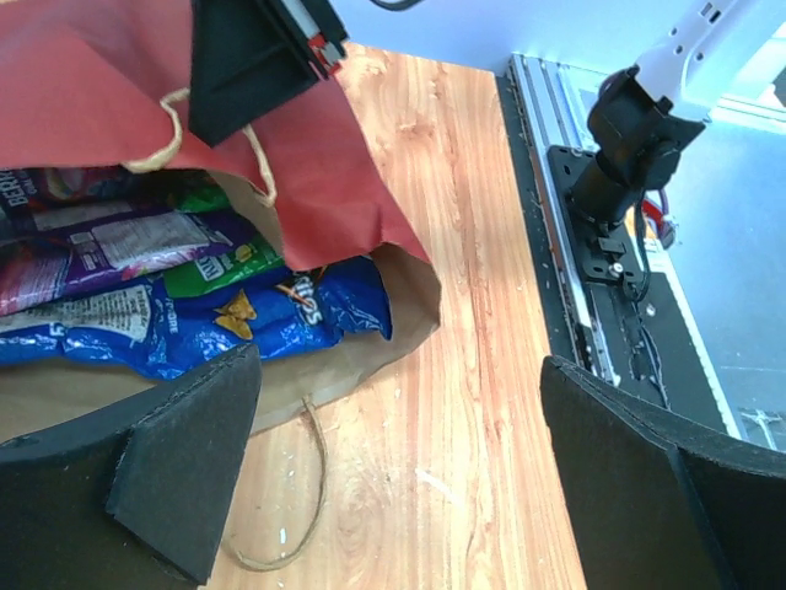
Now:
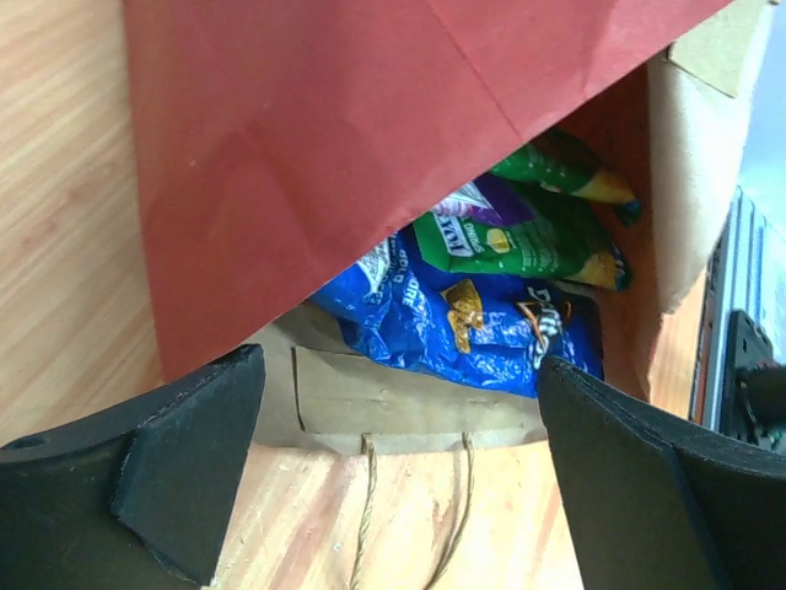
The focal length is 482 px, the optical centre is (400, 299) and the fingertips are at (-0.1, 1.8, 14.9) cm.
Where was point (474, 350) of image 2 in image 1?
[257, 334]
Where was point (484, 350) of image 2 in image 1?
[264, 330]
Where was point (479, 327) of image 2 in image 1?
[253, 316]
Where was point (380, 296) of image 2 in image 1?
[154, 338]
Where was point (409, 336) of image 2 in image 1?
[190, 350]
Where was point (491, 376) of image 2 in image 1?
[279, 345]
